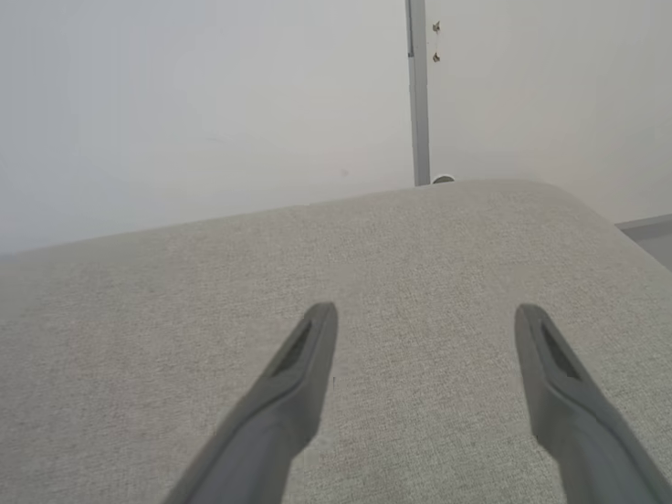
[request] Tell me which of point (435, 78) and point (182, 425) sits nearer to the lens.
[reply] point (182, 425)
[request] Tell me which of point (656, 302) and point (118, 139) sits nearer to the lens.
[reply] point (656, 302)
[request] Tell me which of point (622, 461) and point (625, 150) sits nearer to the lens.
[reply] point (622, 461)
[request] distance camera point (338, 449)
(Unit: m) Number only.
[reply] 0.233
[request] Can you measure point (338, 449) to point (182, 425)? (Unit: m) Number only.
[reply] 0.085
